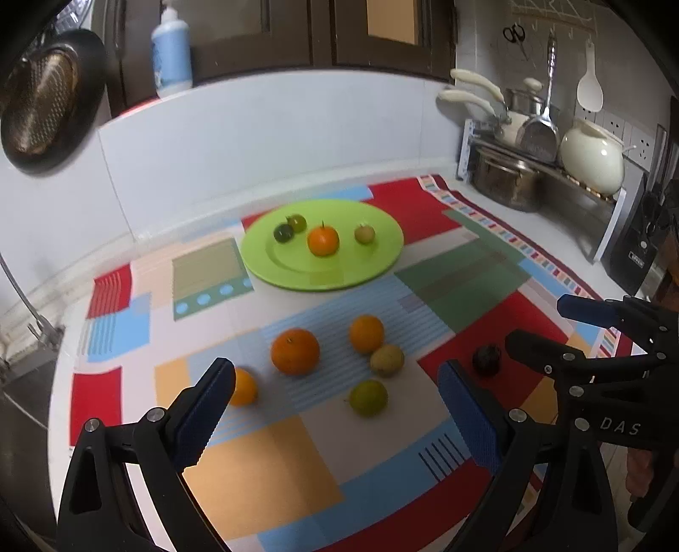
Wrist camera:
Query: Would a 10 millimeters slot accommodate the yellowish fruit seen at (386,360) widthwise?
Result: No
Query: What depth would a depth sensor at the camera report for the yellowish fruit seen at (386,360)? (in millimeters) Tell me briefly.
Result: The depth is 198 millimeters.
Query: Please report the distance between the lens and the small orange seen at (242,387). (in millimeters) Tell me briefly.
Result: 180 millimeters or so.
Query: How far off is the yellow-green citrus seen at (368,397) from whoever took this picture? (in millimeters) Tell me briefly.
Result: About 177 millimeters from the camera.
